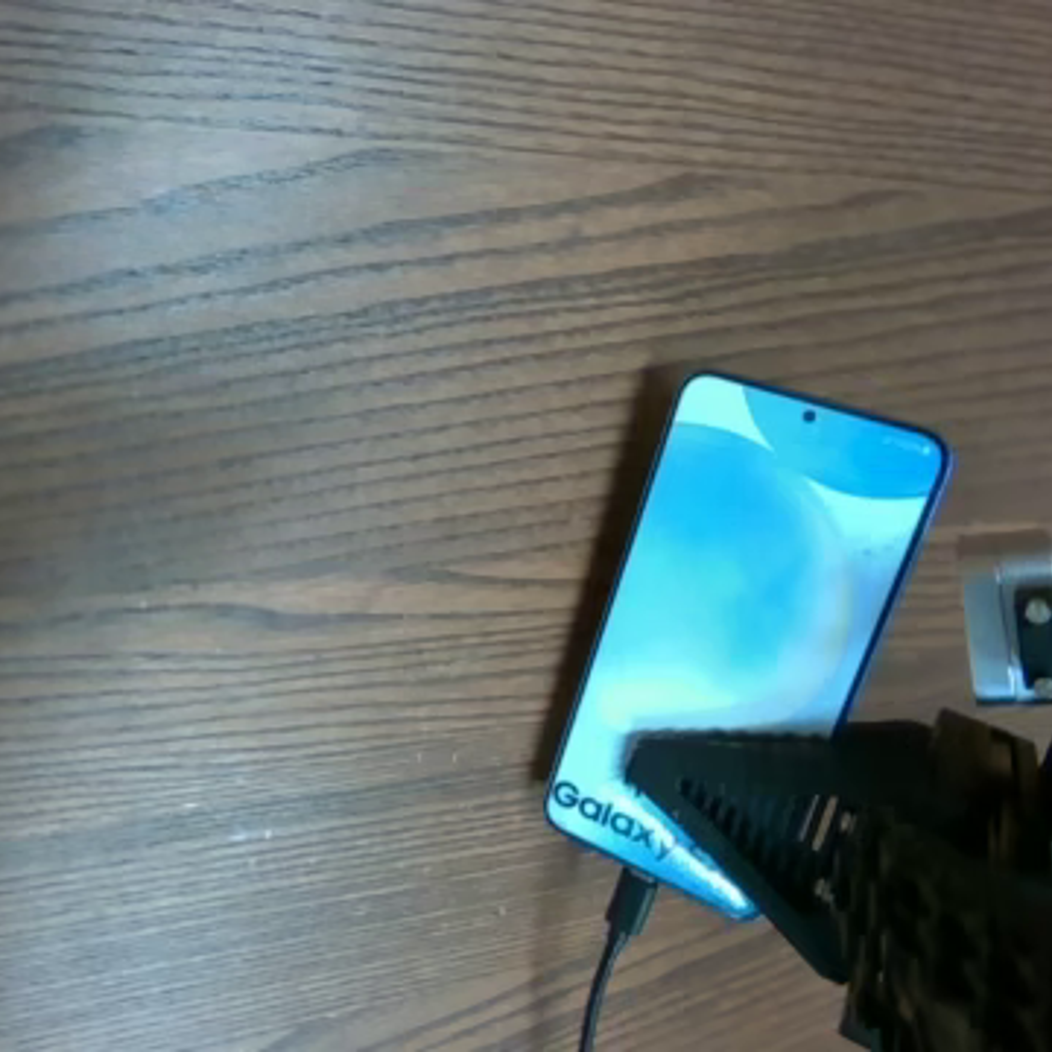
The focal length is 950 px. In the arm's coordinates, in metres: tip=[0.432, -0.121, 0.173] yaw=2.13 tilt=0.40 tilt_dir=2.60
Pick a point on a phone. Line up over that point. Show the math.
Phone: pixel (796, 483)
Where the gripper would land: (166, 482)
Offset right in the picture ~ 0.178 m
Offset up in the picture ~ -0.004 m
Picture right, in the arm's axes = (cos(yaw), sin(yaw)) = (cos(2.13), sin(2.13)) = (-0.531, 0.848)
Picture up, in the arm's axes = (-sin(yaw), cos(yaw)) = (-0.848, -0.531)
Move = offset right * picture right + offset up * picture up = 0.178 * (-0.531, 0.848) + (-0.004) * (-0.848, -0.531) = (-0.091, 0.153) m
Target = tip + move = (0.432, -0.121) + (-0.091, 0.153) = (0.341, 0.032) m
Distance to move = sqrt((-0.091)**2 + 0.153**2) = 0.178 m
Already lined up (within 0.02 m)? 0.178 >= 0.02, so no
